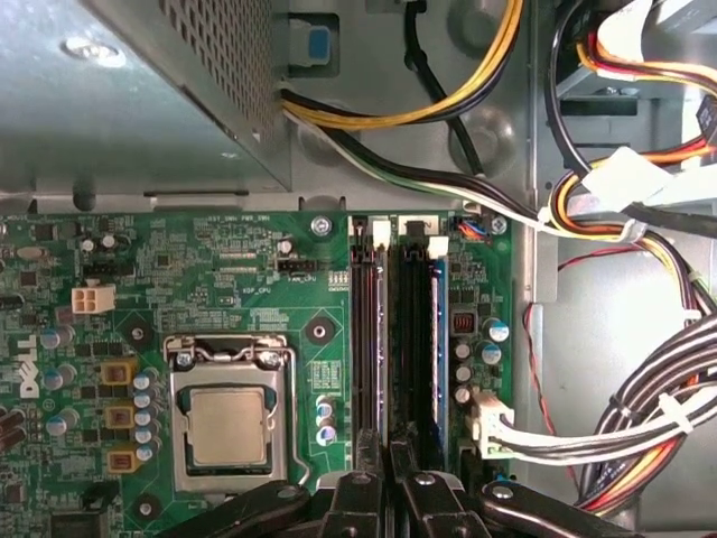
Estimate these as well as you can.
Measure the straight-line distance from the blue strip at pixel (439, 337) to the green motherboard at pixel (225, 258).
3.6 inches
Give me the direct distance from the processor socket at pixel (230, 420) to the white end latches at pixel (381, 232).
3.9 inches
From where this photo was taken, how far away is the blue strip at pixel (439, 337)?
6.5 inches
